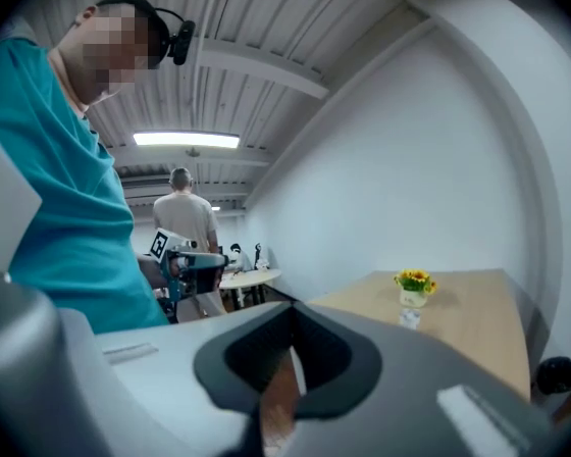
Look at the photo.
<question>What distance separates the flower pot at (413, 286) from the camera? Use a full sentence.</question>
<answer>Looking through the camera, the flower pot at (413, 286) is about 52.0 centimeters away.</answer>
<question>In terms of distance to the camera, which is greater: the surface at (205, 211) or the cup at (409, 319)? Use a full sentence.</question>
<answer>Depth comparison of the surface at (205, 211) and the cup at (409, 319): the farther is the surface at (205, 211).</answer>
